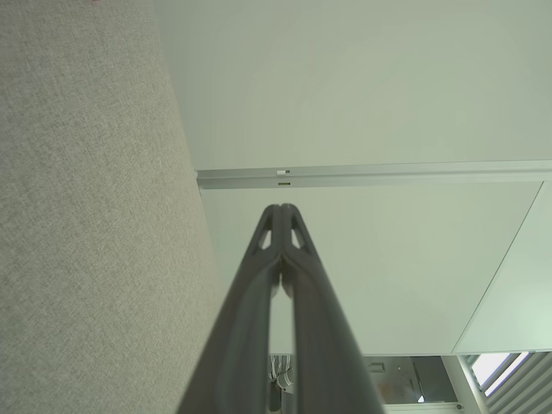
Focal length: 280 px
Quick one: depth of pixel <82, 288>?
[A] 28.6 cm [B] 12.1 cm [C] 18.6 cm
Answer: [C]
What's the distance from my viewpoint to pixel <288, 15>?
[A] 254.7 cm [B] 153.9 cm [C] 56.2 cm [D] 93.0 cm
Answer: [C]
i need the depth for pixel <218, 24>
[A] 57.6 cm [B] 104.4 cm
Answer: [A]
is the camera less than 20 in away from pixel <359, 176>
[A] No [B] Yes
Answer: [A]
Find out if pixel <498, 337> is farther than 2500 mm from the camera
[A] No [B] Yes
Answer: [A]
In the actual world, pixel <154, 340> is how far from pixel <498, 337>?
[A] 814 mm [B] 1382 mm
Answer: [B]
